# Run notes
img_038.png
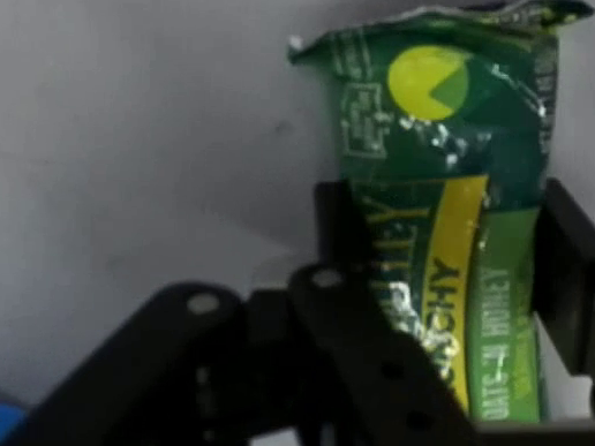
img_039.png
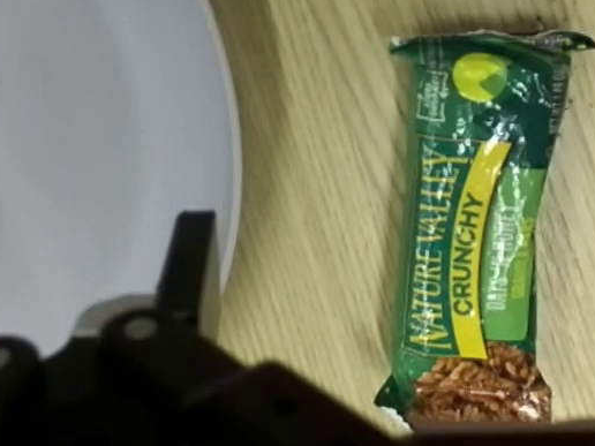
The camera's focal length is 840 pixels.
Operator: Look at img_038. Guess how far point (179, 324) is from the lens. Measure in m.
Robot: 0.116 metres.
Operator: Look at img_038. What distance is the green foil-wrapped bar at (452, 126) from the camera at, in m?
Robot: 0.145 metres, roughly.
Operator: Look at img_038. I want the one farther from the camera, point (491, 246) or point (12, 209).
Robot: The farther one is point (12, 209).
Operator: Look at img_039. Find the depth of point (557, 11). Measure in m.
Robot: Looks like 0.236 metres.
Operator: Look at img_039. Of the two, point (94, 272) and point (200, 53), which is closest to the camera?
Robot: Point (200, 53), it seems.
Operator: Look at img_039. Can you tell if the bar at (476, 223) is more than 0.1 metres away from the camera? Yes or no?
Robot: Yes.
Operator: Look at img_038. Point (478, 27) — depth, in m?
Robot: Somewhere near 0.142 metres.
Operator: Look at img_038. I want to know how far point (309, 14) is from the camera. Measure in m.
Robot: Point (309, 14) sits about 0.164 metres away.
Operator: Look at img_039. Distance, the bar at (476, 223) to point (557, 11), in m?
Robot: Just about 0.065 metres.
